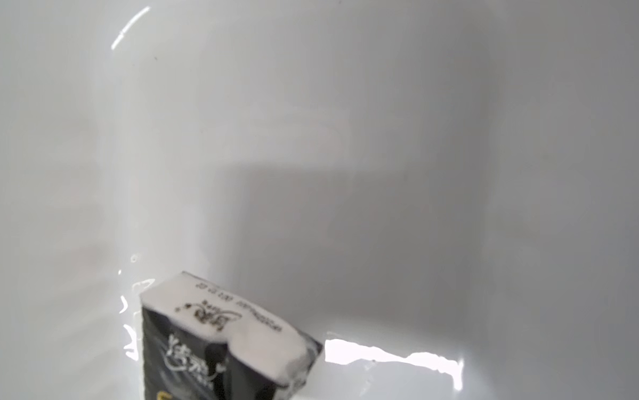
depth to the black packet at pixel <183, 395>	8.9 cm
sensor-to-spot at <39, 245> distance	11.3 cm
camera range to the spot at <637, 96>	10.0 cm
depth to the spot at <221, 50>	11.6 cm
